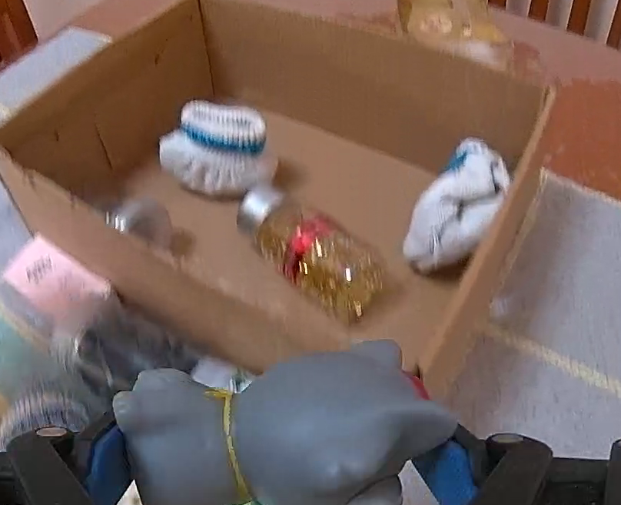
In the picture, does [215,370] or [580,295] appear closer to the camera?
[215,370]

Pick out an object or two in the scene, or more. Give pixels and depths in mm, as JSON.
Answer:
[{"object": "grey rubber toy animal", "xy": [294, 440], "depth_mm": 104}]

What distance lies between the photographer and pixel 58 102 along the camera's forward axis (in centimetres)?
35.5

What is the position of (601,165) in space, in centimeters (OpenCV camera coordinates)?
(24.8, -7.6, 44.0)

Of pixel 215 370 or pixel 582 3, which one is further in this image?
pixel 582 3

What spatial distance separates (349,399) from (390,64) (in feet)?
1.041

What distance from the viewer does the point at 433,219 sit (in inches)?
12.92

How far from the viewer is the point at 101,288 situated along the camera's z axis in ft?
1.084

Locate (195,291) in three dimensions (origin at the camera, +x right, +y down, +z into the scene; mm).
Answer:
(-51, 17, 249)

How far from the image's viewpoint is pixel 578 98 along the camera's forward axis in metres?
0.502

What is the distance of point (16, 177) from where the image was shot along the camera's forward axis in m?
0.305

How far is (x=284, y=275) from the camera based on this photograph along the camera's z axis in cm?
36.8

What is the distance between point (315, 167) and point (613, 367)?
25.8 cm

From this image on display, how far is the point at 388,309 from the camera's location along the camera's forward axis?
352 millimetres

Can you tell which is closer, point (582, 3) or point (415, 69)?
point (415, 69)

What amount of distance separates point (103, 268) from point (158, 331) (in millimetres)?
52

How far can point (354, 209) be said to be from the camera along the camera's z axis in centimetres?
40.7

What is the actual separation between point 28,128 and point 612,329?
40.5 cm
